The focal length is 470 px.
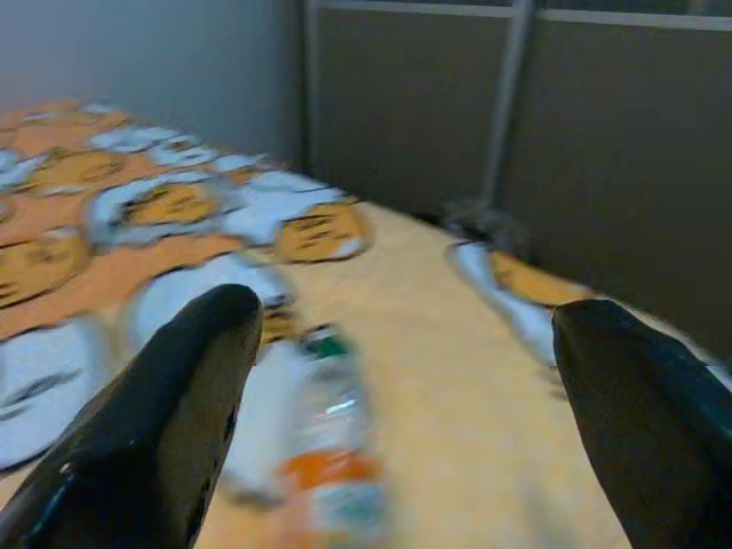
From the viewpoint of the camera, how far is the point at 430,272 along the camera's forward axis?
1.386ft

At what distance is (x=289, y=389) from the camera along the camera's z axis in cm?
29.6

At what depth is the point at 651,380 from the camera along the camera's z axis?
7.0 centimetres

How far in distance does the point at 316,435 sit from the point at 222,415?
200 mm

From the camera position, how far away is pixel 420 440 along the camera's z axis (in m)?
0.28

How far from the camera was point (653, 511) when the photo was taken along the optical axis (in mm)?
68

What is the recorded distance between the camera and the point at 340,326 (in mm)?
353

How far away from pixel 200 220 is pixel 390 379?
0.947 ft

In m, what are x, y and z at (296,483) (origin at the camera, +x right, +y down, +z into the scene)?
(-0.038, 0.110, 0.244)

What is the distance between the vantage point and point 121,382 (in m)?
0.07

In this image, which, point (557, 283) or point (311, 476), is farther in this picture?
point (557, 283)

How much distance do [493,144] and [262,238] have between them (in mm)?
768

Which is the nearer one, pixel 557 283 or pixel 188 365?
pixel 188 365

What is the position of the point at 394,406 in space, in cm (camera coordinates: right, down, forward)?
(1.6, 8.4, 29.4)

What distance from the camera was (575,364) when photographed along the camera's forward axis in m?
0.09

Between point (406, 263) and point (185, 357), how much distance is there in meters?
0.37

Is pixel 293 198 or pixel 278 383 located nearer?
pixel 278 383

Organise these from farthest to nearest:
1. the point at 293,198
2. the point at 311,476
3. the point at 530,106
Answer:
the point at 530,106, the point at 293,198, the point at 311,476

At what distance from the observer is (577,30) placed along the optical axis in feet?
2.93

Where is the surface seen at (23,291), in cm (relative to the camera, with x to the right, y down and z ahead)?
(-28.2, 1.4, 37.6)

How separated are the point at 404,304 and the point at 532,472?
159 mm

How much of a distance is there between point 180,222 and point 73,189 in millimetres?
176

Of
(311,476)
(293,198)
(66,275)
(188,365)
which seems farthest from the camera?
(293,198)
